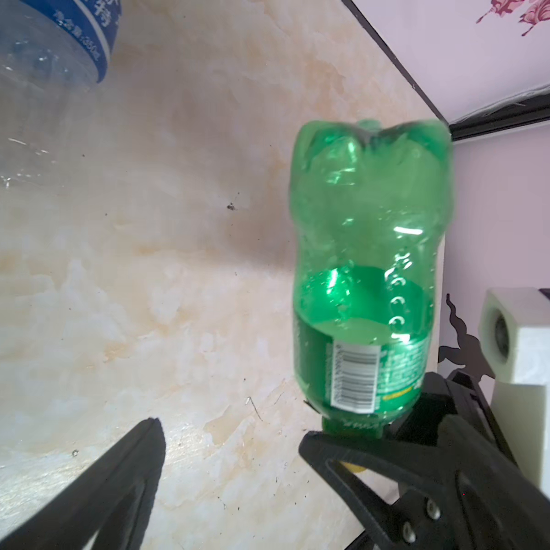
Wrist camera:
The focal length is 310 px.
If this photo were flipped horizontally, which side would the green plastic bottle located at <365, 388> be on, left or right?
Left
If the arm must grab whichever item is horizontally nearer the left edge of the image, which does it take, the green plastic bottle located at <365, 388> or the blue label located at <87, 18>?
The blue label
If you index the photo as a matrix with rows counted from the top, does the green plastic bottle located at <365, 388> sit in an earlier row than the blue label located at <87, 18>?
No
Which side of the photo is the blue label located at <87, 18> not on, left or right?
Right
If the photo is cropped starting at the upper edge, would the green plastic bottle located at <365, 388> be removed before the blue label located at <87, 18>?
No
